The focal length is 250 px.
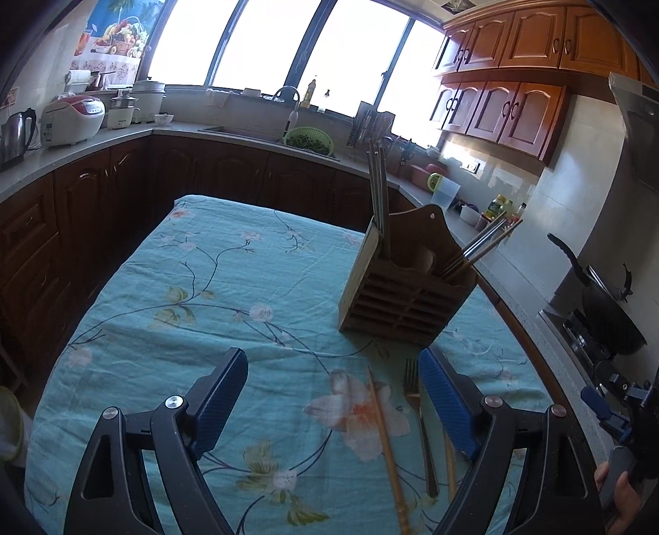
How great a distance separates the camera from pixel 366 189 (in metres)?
1.311

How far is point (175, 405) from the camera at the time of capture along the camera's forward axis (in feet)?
0.213

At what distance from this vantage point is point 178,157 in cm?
103.4

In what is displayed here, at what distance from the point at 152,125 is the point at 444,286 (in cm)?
160.7

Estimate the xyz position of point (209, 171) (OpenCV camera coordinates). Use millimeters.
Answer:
(-642, -570, 1120)

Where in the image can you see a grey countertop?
(510,272)

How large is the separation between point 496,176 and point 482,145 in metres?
0.215

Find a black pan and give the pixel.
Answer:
(605, 312)

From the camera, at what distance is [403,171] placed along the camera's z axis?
5.336ft

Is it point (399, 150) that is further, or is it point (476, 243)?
point (399, 150)

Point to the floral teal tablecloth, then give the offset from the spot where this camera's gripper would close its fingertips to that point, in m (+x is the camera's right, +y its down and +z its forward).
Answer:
(213,295), offset (-0.154, -0.017, 0.174)

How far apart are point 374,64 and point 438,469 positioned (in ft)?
7.185

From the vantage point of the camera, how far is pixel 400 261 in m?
0.328

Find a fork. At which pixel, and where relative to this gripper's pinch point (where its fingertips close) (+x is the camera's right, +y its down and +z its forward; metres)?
(418, 415), offset (0.100, 0.122, 0.127)

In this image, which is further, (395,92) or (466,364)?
(395,92)

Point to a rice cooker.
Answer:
(72, 120)

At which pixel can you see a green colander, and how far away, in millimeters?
[308,139], 1365 millimeters

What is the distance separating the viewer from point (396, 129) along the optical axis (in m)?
1.712

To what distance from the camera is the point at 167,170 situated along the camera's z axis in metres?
1.057

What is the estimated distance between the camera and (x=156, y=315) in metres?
0.243

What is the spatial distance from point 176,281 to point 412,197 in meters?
1.118

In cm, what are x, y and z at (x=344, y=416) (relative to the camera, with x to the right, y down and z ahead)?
(1.2, 13.7, 23.4)

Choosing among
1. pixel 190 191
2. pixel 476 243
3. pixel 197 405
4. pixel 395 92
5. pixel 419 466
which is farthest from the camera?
pixel 395 92
